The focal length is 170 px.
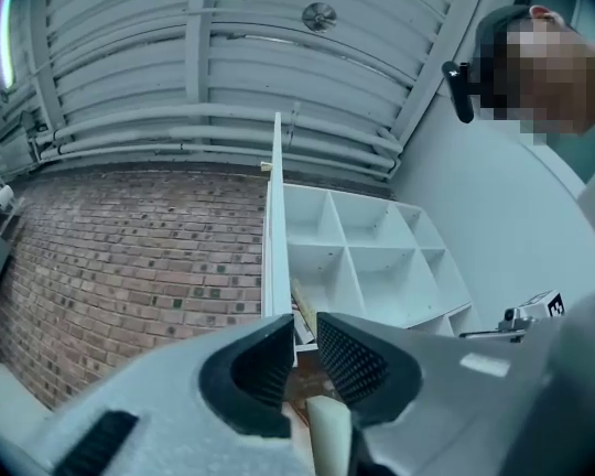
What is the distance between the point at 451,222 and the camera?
0.999m

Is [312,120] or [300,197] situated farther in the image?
[312,120]

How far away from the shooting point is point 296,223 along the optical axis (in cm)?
91.0

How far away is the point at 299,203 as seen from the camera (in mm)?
818

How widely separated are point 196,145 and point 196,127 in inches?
5.56

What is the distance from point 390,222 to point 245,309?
0.884 meters

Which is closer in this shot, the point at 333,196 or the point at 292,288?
the point at 292,288

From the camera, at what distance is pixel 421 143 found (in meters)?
1.208

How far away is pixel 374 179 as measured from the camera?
1.619 m

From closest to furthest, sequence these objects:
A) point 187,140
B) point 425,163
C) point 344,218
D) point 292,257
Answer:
point 292,257 < point 344,218 < point 187,140 < point 425,163

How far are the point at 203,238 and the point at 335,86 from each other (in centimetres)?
155.0

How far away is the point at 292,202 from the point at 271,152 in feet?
2.098

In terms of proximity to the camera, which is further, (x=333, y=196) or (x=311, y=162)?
(x=311, y=162)

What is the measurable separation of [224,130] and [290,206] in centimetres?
79.6

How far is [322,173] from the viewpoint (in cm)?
143.8

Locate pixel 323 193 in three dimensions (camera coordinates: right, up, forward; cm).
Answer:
(12.5, 21.6, 78.1)

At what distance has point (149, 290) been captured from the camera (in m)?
0.585

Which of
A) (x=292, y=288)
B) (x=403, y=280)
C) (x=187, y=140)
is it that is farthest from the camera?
(x=187, y=140)

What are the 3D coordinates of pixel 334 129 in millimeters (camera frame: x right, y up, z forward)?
(268, 790, 1063)

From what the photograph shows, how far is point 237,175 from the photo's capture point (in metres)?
1.177

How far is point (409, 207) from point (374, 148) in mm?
942

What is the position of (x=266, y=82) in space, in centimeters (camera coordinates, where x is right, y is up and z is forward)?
(-25.4, 125.6, 102.6)

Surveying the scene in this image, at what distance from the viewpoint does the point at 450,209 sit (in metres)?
1.004
